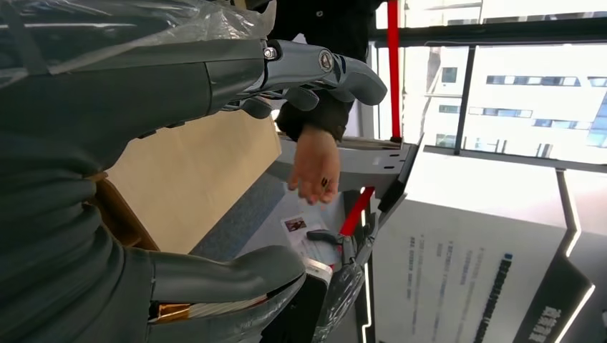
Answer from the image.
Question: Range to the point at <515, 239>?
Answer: Close to 2400 mm.

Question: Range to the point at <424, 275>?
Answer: Close to 3024 mm.

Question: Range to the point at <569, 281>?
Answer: Close to 2373 mm.

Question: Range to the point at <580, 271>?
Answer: Close to 2256 mm.

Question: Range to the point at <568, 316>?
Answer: Close to 2535 mm.

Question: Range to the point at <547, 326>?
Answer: Close to 2674 mm.

